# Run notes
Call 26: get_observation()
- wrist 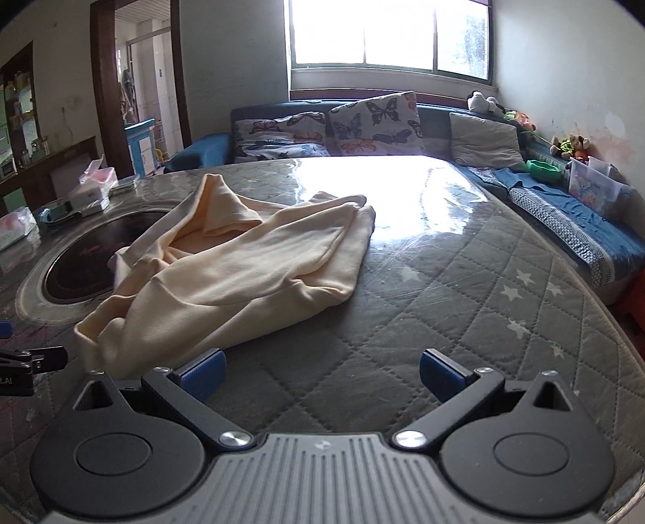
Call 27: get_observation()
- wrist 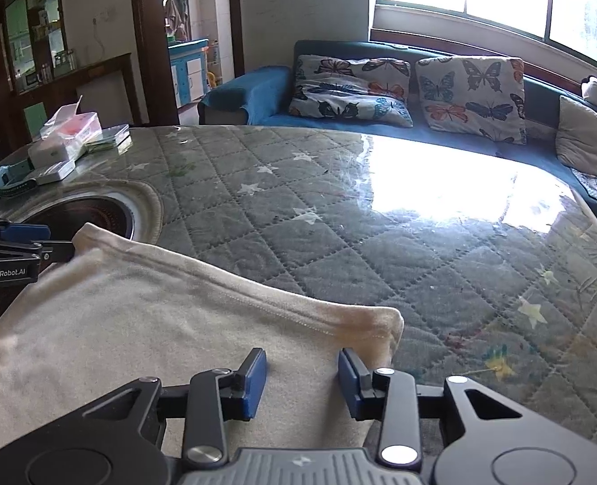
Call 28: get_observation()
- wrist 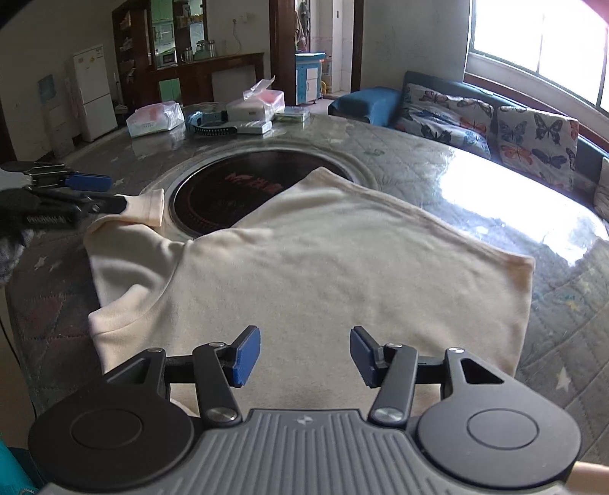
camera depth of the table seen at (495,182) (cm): 37
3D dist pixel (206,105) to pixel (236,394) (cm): 84
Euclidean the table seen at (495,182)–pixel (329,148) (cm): 28
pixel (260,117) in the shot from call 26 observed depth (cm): 179
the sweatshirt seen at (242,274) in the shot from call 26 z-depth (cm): 23
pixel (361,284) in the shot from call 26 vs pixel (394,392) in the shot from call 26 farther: pixel (361,284) in the shot from call 26
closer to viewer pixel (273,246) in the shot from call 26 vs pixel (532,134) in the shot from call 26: pixel (273,246) in the shot from call 26
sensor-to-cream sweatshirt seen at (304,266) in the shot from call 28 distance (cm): 23
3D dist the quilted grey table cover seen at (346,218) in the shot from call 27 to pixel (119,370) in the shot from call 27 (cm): 20
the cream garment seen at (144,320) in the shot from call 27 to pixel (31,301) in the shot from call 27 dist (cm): 12
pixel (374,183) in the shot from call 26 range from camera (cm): 46
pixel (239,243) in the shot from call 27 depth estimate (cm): 25
